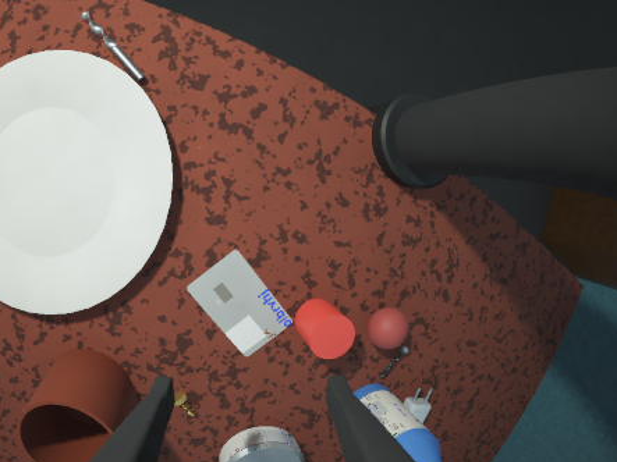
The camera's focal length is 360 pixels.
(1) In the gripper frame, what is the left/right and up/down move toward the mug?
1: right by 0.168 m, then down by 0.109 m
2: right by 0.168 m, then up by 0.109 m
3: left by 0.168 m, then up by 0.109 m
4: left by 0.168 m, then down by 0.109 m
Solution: 4: left by 0.168 m, then down by 0.109 m
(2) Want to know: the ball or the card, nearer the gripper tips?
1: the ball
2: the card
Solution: 2: the card
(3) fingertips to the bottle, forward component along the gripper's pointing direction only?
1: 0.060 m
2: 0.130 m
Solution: 1: 0.060 m
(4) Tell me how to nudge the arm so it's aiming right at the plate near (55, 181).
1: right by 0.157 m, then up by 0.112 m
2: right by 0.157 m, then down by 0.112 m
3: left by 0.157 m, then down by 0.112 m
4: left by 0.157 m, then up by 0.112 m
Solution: 4: left by 0.157 m, then up by 0.112 m
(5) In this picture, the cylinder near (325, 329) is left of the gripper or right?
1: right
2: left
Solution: 1: right
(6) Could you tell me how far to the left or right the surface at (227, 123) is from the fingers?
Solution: Left by 0.017 m
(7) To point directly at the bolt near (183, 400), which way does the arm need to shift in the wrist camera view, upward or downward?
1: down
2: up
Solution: 1: down
